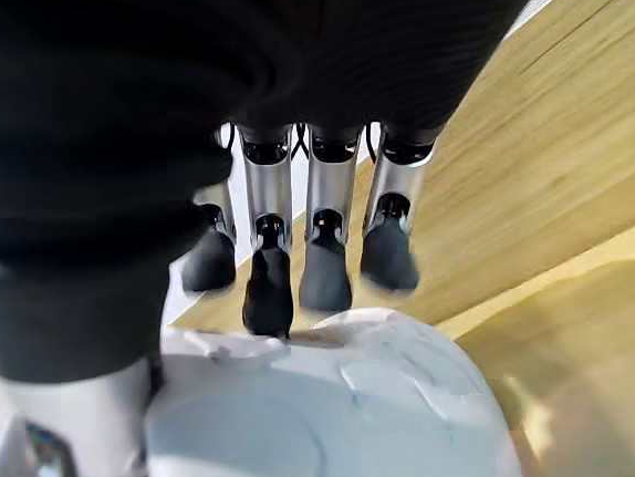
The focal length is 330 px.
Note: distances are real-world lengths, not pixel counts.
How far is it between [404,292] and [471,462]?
0.146ft

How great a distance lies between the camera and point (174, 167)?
51 millimetres

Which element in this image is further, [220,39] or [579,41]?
[579,41]

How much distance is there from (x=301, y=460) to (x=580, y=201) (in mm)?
85

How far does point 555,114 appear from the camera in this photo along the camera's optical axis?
0.08 metres

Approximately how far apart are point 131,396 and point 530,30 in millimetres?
112

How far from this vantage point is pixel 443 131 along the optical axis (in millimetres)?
87

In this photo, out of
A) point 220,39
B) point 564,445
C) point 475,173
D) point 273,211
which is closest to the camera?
point 220,39

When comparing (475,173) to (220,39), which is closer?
(220,39)

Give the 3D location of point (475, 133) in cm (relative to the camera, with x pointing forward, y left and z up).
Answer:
(8.6, -3.9, 2.6)

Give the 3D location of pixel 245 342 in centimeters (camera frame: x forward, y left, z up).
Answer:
(8.1, 1.8, -2.6)

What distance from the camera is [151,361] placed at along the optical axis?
0.200 feet

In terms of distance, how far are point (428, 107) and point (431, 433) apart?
0.07 m

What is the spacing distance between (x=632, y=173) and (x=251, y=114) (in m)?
0.09

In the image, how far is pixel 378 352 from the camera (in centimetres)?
8.6

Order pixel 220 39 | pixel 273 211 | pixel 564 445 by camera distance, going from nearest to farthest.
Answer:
1. pixel 220 39
2. pixel 564 445
3. pixel 273 211

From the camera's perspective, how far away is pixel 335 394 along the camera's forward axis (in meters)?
0.07

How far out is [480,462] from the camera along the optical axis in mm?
70

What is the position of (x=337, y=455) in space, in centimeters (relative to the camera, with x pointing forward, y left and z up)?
(6.6, -0.4, -4.4)

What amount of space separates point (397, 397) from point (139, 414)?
5.4 cm

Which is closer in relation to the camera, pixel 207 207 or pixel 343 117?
pixel 343 117

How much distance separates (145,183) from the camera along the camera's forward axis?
0.05m

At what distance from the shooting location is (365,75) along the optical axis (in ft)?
0.20
